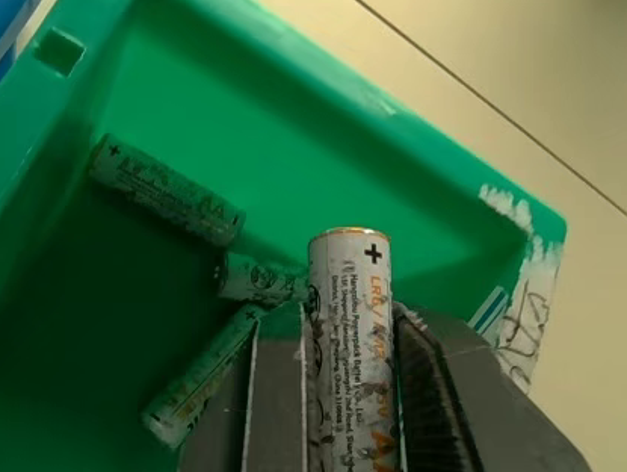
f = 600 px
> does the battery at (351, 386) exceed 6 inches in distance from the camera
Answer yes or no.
No
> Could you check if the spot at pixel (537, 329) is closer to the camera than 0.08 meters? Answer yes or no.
No
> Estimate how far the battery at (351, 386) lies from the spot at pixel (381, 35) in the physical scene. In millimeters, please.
Approx. 203 millimeters
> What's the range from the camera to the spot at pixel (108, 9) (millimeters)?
Approx. 113 millimeters
